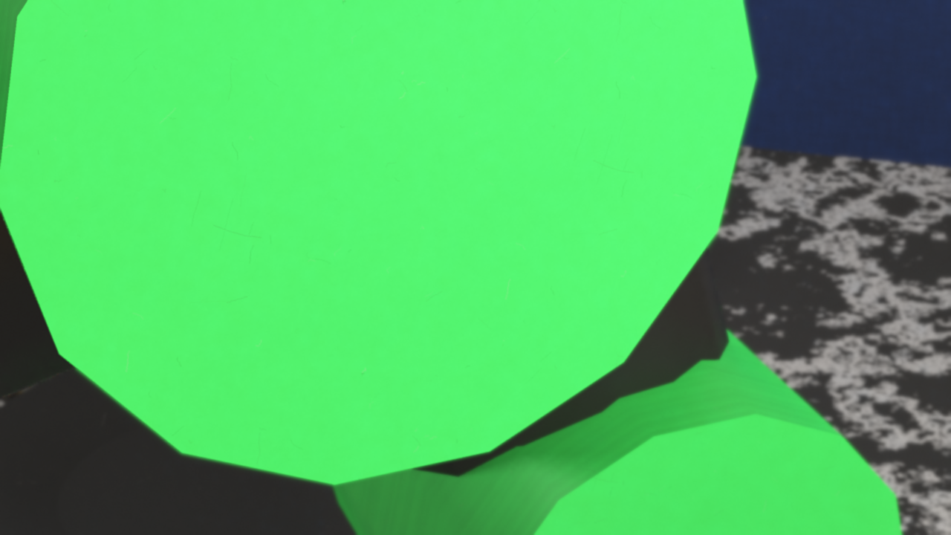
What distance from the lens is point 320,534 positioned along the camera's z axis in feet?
2.48

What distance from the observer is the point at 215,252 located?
0.26 metres

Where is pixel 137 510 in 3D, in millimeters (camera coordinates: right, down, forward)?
(-129, 93, 774)

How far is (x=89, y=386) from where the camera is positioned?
844 mm

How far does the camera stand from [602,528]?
41.3 centimetres

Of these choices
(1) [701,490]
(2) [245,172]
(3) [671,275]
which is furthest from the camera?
(1) [701,490]

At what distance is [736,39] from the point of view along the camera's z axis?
0.28 meters

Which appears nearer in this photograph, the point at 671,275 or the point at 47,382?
the point at 671,275

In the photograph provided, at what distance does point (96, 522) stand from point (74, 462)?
0.151 ft

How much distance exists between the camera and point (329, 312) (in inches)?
10.61

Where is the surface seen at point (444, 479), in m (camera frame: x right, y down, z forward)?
(-0.007, 0.046, 0.440)

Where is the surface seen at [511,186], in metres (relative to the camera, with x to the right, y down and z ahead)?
(0.005, -0.011, 0.272)

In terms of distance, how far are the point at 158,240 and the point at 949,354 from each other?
66.6 centimetres

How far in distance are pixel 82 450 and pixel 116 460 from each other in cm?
1.6

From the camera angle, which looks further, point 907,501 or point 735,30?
point 907,501

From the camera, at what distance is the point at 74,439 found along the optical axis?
817 millimetres

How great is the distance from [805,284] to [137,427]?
316 mm

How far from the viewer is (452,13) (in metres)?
0.26

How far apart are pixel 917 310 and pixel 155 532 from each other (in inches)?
14.23

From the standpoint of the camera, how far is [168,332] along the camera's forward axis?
262mm

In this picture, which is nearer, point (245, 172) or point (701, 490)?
point (245, 172)

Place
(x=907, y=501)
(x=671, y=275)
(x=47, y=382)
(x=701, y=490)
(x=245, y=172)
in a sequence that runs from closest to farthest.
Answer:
(x=245, y=172)
(x=671, y=275)
(x=701, y=490)
(x=907, y=501)
(x=47, y=382)

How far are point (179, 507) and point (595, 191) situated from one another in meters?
0.53
